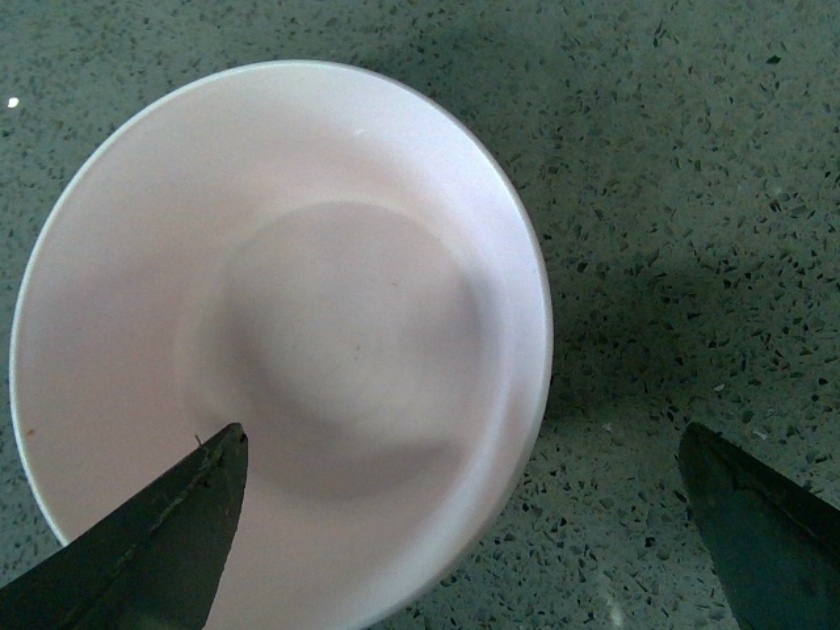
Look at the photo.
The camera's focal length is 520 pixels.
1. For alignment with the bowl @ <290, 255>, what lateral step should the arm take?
Left by 4.6 cm
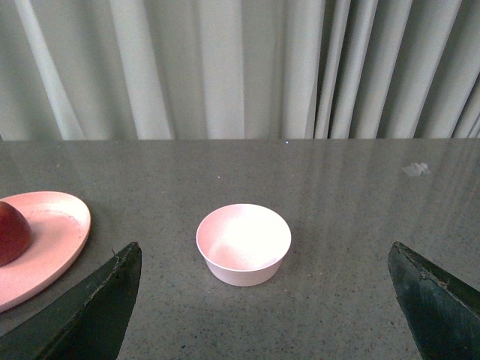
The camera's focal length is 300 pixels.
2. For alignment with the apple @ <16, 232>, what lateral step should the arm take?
Left by 30.8 cm
